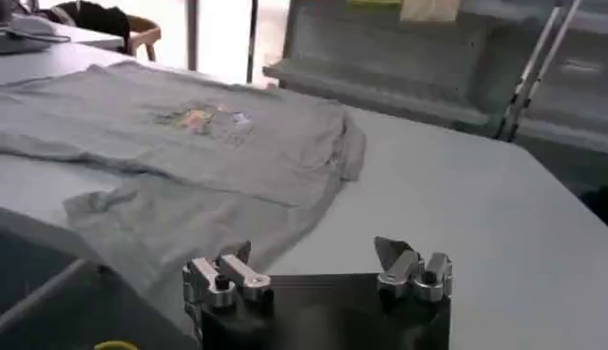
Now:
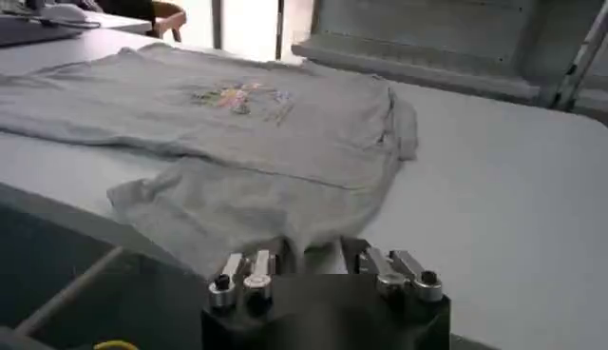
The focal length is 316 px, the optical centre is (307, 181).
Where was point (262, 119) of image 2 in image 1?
[222, 140]
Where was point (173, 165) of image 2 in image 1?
[131, 181]
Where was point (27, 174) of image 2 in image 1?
out of view
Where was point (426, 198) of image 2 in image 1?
[360, 215]
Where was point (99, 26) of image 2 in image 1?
[68, 40]
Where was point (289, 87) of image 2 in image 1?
[252, 109]
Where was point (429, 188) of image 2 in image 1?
[365, 206]
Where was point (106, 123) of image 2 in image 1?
[70, 139]
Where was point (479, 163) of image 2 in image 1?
[413, 184]
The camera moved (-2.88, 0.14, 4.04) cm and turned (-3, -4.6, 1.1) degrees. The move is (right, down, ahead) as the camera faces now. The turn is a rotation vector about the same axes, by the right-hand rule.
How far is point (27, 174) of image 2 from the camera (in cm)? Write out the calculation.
In image 1: out of view, so can't triangulate
Depth by eye ≈ 27.5 cm
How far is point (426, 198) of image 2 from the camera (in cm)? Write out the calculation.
In image 1: (360, 215)
Lens distortion: small
Without the rotation = (360, 215) rotated by (3, 4.6, -1.1) degrees = (387, 197)
Disparity in x = 387 - 426 = -39 px
Pixels from centre = 387 - 307 = 80 px
Depth = (focal length * move right - pixels from centre * move ahead) / disparity = (316 * (-2.88) - 80 * 4.04) / (-39) = (-910.08 - 323.2) / (-39) = -1233.28 / (-39) = 31.6 cm
